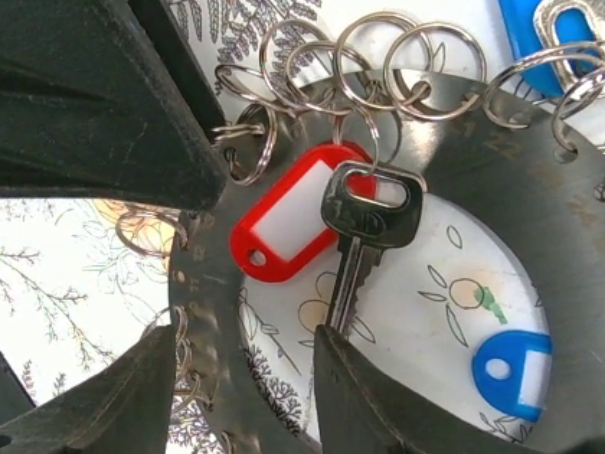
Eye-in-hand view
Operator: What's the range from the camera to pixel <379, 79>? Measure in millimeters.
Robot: Maybe 143 mm.
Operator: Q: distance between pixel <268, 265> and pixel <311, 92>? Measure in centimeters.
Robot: I'd say 4.9 cm.
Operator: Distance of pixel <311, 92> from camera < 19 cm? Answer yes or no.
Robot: yes
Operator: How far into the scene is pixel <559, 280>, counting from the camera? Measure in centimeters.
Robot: Close to 13.3 cm.
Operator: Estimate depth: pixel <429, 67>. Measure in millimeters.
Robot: 139 mm or so.
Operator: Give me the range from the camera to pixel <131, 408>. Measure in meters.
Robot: Close to 0.090 m.
